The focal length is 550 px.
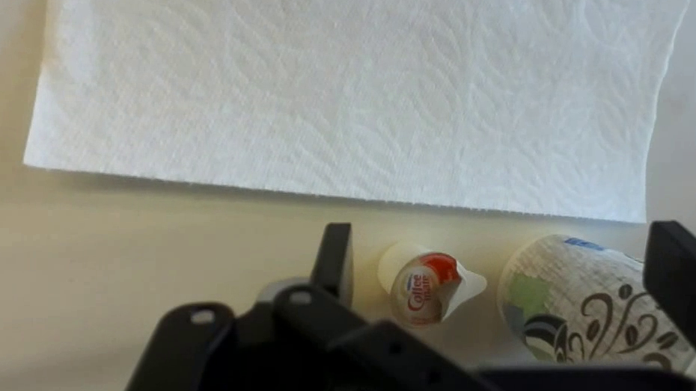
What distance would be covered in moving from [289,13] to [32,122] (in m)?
0.10

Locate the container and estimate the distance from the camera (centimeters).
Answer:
(425, 287), 23.8 centimeters

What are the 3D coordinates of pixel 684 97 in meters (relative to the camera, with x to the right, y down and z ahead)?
(0.192, -0.056, 0.296)

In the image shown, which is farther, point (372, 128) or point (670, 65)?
point (670, 65)

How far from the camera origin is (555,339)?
233mm

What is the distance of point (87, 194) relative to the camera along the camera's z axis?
0.676ft

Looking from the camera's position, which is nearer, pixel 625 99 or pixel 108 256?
pixel 108 256

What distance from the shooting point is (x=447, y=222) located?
263 mm

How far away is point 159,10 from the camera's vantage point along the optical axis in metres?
0.20

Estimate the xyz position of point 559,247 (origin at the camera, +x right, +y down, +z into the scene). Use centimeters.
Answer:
(10.5, 2.6, 26.5)

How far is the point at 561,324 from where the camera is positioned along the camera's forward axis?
0.23 meters

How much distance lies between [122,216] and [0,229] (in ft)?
0.12

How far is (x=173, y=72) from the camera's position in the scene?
0.20 metres

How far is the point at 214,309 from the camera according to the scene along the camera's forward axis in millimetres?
114

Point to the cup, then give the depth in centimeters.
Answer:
[583, 303], 22.3 centimeters

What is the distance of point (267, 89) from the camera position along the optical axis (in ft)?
0.69

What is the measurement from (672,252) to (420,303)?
0.12m

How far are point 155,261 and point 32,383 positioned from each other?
0.208ft

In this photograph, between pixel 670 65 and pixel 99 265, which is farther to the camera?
pixel 670 65
